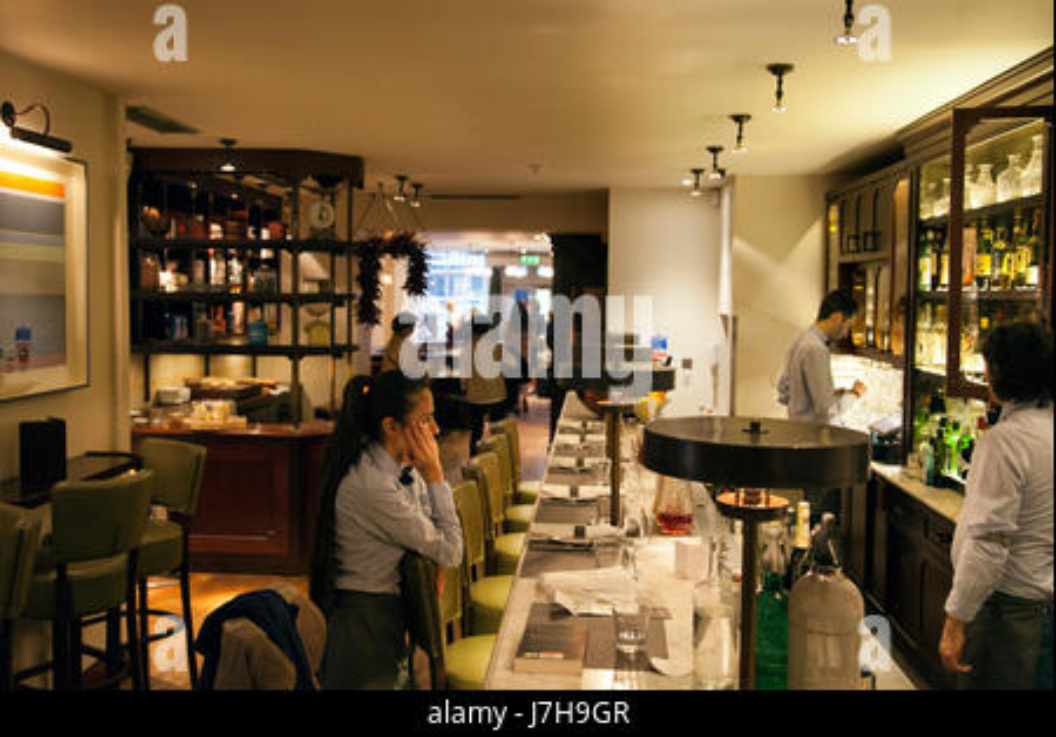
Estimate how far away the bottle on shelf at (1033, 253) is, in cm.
363.7
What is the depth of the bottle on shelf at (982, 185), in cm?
402.7
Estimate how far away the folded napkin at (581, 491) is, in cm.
382.4
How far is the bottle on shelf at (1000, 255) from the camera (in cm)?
388.7
